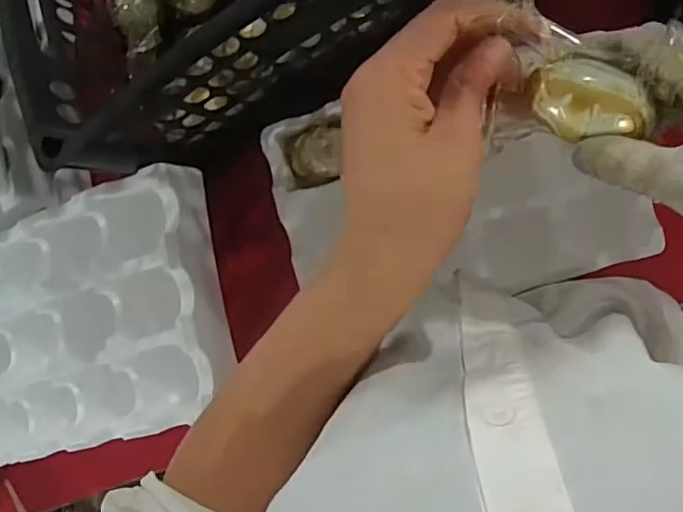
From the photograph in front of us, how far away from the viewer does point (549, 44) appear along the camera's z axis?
244 mm

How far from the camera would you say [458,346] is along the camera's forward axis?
302 millimetres

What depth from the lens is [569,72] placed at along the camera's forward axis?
0.243m

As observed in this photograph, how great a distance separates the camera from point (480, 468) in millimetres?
205

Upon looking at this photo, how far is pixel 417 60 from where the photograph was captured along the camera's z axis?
234 millimetres

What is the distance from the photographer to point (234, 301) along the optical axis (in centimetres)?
64.2

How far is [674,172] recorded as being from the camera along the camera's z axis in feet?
0.738
